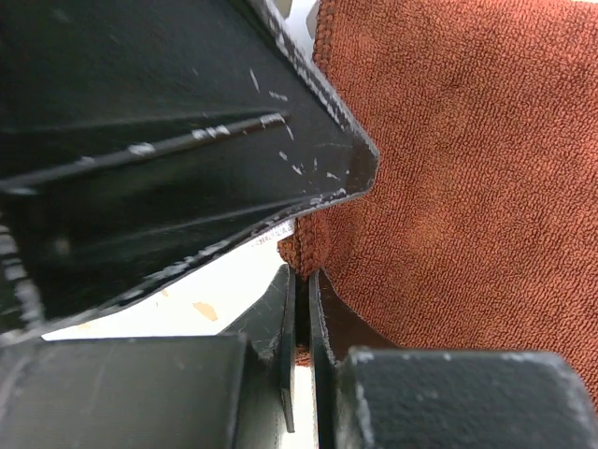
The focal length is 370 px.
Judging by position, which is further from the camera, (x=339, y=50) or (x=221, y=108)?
(x=339, y=50)

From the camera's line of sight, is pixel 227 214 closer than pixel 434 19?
Yes

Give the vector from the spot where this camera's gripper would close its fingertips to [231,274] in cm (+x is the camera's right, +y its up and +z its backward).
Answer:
(-3.9, -0.6, -4.9)

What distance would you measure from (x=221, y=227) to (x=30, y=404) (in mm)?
46

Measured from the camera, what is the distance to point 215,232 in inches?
2.83

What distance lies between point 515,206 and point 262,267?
0.12 metres

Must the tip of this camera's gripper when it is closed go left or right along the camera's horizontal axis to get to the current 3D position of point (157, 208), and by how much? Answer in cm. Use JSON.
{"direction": "left", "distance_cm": 2.5}

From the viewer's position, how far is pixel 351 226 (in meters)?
0.14

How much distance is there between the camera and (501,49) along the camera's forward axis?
12.0 cm

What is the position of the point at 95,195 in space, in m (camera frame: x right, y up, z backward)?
(-0.032, 0.005, -0.055)

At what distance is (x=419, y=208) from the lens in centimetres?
13.7

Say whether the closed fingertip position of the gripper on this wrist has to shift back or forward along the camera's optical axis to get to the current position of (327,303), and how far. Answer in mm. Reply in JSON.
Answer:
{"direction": "back", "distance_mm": 48}

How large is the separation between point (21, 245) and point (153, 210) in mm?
21

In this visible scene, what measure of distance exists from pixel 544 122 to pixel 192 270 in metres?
0.12

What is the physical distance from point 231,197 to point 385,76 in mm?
86

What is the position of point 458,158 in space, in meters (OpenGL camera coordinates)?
(0.054, 0.026, -0.131)

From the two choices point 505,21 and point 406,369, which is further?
point 505,21

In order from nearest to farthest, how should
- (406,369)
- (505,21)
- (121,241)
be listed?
(406,369), (121,241), (505,21)

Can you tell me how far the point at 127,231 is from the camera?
0.06 m

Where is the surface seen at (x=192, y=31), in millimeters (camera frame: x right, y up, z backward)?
(-17, 30, -55)

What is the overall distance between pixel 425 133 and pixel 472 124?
0.02m

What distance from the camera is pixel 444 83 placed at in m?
0.13

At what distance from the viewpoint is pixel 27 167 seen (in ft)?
0.15

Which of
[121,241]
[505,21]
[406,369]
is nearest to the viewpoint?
[406,369]

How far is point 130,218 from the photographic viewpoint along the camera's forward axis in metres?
0.06

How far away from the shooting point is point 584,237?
12.4 cm

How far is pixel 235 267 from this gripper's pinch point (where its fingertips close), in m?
0.06
